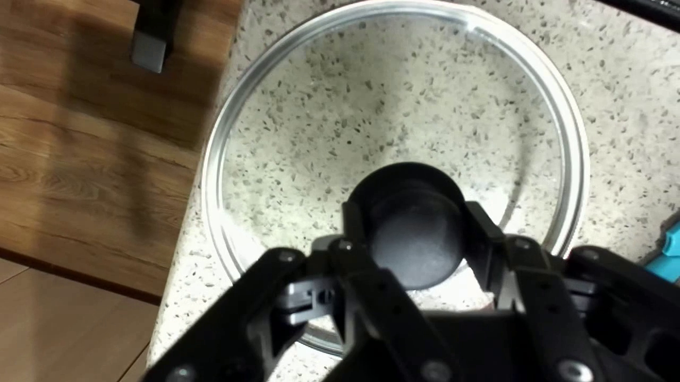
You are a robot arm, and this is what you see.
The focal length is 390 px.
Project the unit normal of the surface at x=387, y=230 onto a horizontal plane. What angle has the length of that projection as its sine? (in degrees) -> 16°.
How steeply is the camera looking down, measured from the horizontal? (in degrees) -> 76°.
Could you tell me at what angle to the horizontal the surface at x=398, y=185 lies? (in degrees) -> 71°.
